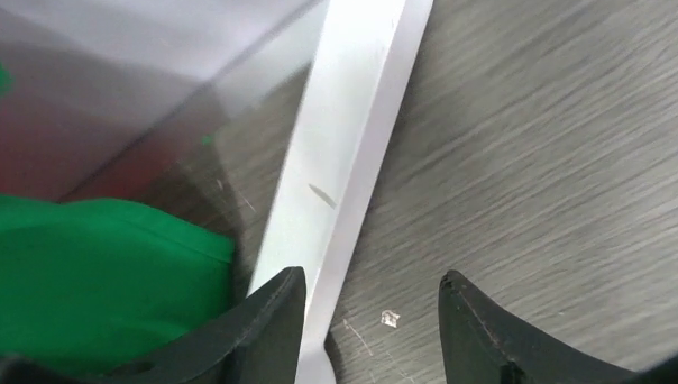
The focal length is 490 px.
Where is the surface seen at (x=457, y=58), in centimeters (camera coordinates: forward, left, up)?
(17.9, -4.4, 4.9)

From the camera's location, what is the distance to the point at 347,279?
0.657 ft

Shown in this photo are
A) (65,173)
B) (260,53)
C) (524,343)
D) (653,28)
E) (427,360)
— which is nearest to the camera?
(524,343)

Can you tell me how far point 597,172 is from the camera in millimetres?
160

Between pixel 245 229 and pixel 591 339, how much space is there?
14.7cm

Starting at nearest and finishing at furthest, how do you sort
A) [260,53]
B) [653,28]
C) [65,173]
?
[653,28], [260,53], [65,173]

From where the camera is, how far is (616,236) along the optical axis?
0.158 meters

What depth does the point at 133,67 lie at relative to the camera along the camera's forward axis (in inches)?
8.02

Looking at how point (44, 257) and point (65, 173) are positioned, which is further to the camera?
point (65, 173)

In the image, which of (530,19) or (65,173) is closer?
(530,19)

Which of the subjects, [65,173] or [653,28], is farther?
[65,173]

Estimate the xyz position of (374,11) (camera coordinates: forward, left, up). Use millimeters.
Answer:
(168, -12, 61)

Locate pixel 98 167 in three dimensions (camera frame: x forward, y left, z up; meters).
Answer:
(0.255, 0.120, 0.012)

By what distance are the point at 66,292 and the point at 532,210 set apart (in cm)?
15.9

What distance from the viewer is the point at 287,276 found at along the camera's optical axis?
0.437 feet

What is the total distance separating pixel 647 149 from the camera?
154 millimetres

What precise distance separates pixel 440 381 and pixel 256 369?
0.118 metres

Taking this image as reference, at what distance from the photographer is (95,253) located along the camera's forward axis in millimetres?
167

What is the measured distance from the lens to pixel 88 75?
0.652ft

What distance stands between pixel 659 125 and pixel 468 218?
0.070 m

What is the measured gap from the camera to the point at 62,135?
224mm

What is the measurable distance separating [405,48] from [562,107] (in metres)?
0.058

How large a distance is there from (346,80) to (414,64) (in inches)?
1.23
